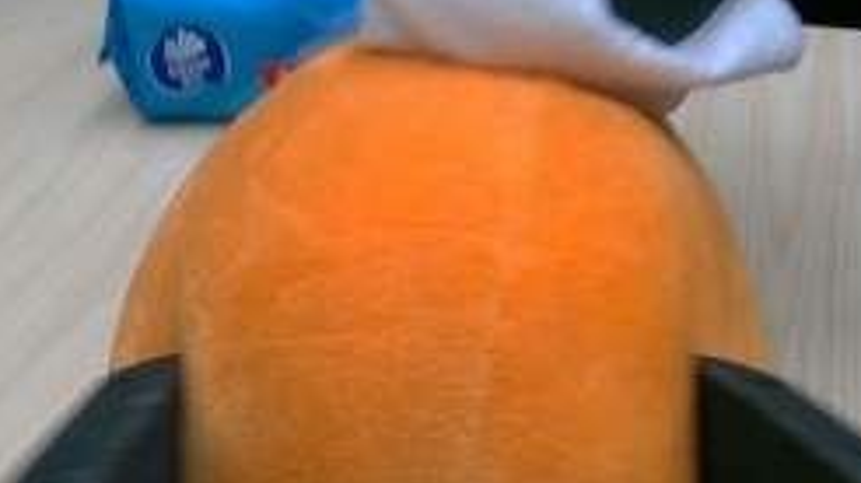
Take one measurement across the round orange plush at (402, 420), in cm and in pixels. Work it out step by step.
Real size: about 5.7 cm
Edge pixels: (186, 384), (693, 469)
Size in pixels = sqrt((693 - 186)^2 + (469 - 384)^2) = 514 px
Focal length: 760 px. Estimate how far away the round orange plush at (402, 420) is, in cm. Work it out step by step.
Depth = focal length * real size / size in pixels = 760 * 5.7 / 514 = 8.4 cm
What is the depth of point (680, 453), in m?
0.083
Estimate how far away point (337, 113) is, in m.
0.090
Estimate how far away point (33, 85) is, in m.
0.390
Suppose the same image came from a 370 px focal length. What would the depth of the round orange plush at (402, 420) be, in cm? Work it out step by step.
Depth = focal length * real size / size in pixels = 370 * 5.7 / 514 = 4.1 cm
